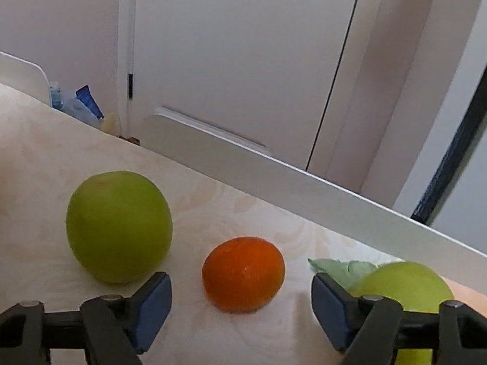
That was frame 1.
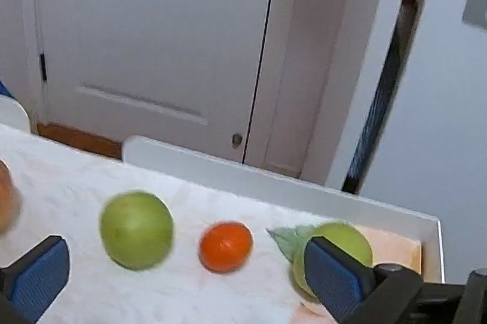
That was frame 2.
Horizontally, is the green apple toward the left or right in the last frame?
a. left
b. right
a.
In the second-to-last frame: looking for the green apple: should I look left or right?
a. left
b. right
a.
